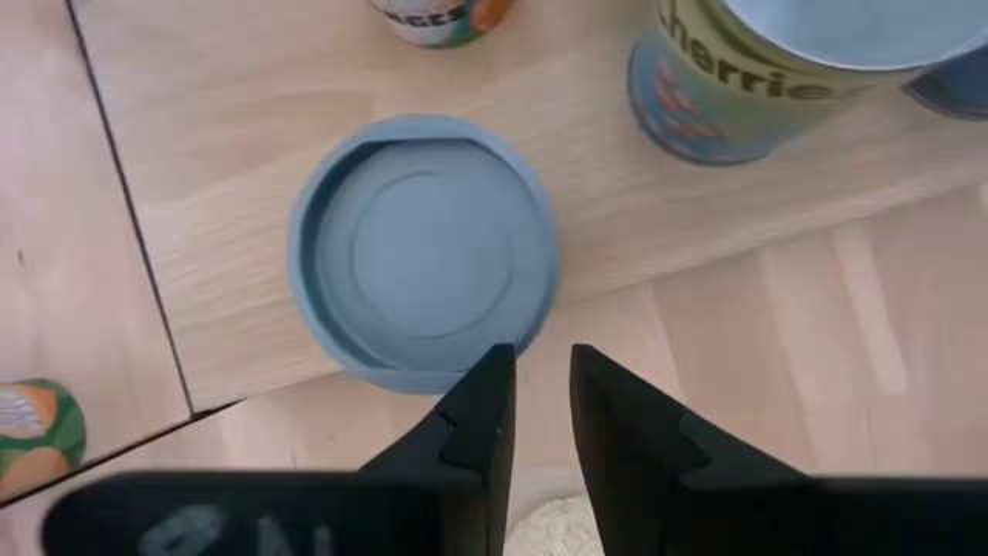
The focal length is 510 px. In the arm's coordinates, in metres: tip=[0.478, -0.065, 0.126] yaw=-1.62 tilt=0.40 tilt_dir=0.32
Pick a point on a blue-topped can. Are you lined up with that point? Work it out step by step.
Blue-topped can: at (425, 255)
Where the gripper would land: (557, 319)
Gap right in the image ≈ -0.028 m
Gap up in the image ≈ 0.024 m
Image right, in the arm's axes = (cos(yaw), sin(yaw)) = (cos(-1.62), sin(-1.62)) = (-0.049, -0.999)
Image up, in the arm's axes = (-sin(yaw), cos(yaw)) = (0.999, -0.049)
Move = gap right × image right + gap up × image up = -0.028 × (-0.049, -0.999) + 0.024 × (0.999, -0.049) = (0.025, 0.027) m
Target = tip + move = (0.478, -0.065) + (0.025, 0.027) = (0.503, -0.038) m
Distance to move = √(0.025² + 0.027²) = 0.037 m
Lined up (within 0.02 m)? 0.037 ≥ 0.02, so no
